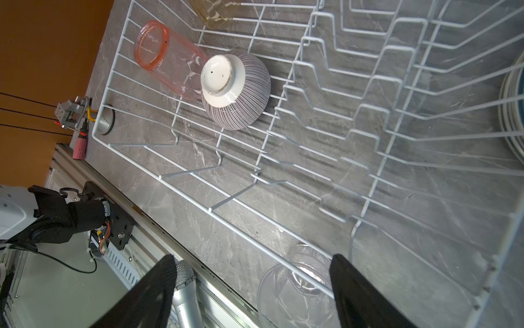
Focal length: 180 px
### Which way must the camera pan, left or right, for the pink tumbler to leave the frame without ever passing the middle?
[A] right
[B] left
[A] right

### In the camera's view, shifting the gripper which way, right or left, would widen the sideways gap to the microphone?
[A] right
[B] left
[A] right

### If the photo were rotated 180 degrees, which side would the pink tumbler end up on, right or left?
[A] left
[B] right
[B] right

